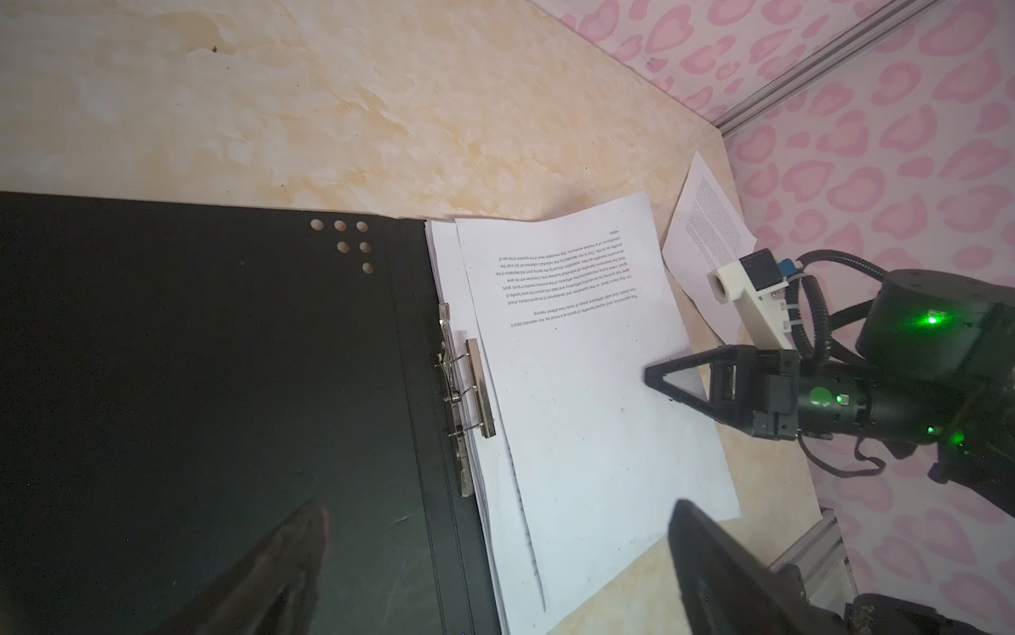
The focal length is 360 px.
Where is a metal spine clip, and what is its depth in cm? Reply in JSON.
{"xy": [463, 380], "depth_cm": 26.7}
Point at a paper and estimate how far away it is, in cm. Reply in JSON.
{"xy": [615, 451], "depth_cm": 34.9}
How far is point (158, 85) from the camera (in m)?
0.22
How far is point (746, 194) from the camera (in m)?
0.75
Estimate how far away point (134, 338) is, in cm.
18.3
